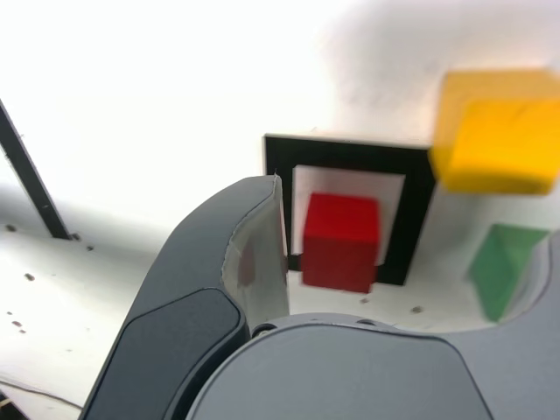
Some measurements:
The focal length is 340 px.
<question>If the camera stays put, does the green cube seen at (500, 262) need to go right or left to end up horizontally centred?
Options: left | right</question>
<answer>left</answer>
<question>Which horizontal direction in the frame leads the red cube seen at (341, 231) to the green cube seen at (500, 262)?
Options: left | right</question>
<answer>right</answer>
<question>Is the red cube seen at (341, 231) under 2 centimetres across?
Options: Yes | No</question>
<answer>No</answer>
